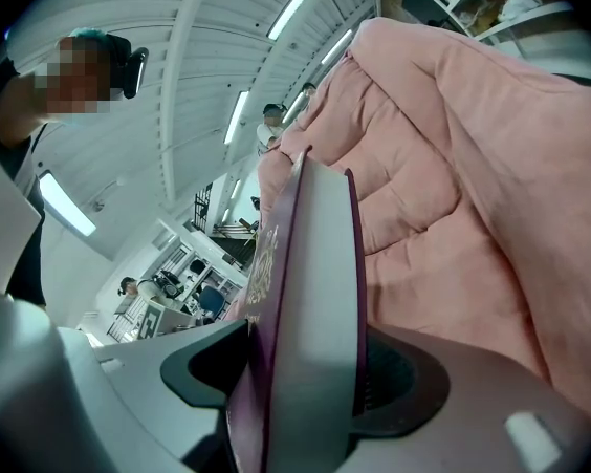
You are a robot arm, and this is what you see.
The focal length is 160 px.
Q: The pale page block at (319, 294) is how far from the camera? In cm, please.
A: It's about 7.5 cm away.
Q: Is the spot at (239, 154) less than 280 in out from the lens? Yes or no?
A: Yes
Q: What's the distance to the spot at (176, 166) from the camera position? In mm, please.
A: The camera is 2724 mm from the spot at (176, 166).
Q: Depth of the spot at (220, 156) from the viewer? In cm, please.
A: Depth: 402.2 cm.
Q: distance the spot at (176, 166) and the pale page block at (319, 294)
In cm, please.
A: They're about 392.1 cm apart.
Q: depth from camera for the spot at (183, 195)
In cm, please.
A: Looks like 348.6 cm.
